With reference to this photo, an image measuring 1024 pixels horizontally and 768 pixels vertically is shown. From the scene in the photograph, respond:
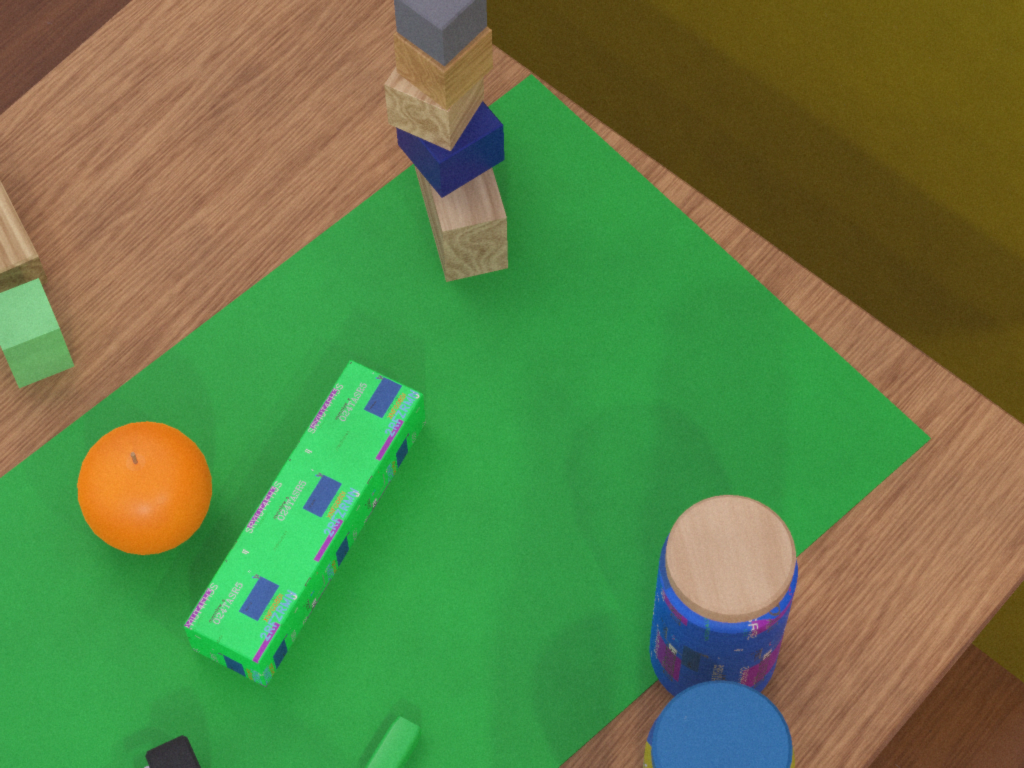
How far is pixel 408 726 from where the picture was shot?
122.5 cm

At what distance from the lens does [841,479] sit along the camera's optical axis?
130.0cm

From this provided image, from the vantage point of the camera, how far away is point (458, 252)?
133.3cm

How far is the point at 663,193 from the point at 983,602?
0.308 metres

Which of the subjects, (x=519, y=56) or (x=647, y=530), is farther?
(x=519, y=56)

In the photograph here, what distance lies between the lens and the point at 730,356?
4.381 feet

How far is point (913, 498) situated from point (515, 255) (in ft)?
0.884

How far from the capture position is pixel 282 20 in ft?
4.745

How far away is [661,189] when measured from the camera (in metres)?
1.388

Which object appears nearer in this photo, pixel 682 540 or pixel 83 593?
pixel 682 540

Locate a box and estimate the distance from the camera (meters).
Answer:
(306,523), 1.251 meters

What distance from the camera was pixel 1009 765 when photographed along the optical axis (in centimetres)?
197.6

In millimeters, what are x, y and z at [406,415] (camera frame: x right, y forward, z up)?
(-58, 1279, -17)

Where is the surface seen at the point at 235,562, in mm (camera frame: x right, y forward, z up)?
(-146, 1241, -95)

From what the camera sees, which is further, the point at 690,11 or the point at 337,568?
the point at 690,11

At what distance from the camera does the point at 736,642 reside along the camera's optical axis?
1.144 m

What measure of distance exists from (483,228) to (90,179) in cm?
25.0

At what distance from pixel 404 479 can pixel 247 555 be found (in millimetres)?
107
